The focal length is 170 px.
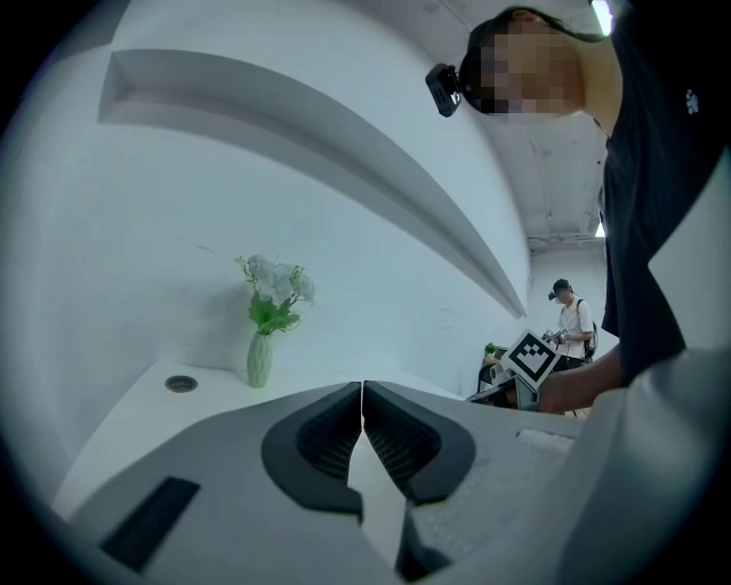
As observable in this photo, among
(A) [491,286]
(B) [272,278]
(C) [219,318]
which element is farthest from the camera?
(A) [491,286]

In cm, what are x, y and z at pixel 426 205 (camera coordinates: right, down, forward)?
(28.3, -40.4, 73.1)

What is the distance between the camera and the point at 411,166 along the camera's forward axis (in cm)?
52.2

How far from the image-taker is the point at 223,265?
1.140ft

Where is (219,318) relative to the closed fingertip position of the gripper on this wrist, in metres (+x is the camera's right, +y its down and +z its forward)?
(-0.365, 0.012, 0.236)

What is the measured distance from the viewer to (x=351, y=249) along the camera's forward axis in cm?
55.7

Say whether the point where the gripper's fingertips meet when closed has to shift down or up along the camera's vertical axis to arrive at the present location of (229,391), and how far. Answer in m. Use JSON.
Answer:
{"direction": "down", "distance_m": 0.160}

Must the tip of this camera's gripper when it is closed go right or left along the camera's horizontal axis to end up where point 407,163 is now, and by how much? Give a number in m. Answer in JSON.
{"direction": "right", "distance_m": 0.137}

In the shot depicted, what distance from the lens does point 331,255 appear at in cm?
51.8

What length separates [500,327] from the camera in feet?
6.062

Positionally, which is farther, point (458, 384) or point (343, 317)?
point (458, 384)

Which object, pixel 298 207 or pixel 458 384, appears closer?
pixel 298 207

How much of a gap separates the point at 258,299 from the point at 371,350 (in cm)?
44.7

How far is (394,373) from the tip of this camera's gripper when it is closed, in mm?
602

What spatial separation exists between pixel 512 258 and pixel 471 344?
103.8 cm

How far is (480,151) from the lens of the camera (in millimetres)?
1004

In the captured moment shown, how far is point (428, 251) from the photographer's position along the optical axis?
2.676 ft

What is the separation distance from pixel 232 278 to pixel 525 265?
3.497 metres

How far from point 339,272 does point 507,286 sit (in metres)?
1.891

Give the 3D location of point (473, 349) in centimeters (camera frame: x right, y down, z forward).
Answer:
(89.6, 48.0, 126.4)

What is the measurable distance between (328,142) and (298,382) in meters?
0.760

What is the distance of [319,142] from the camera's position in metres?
0.466

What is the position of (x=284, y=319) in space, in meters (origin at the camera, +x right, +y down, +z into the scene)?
(-0.170, 0.058, 0.341)

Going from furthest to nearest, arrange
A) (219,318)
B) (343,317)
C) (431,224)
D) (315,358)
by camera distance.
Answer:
(431,224), (343,317), (315,358), (219,318)

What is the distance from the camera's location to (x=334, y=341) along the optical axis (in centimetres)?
53.3

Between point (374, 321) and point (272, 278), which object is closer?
point (272, 278)

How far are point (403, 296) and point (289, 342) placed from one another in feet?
1.550
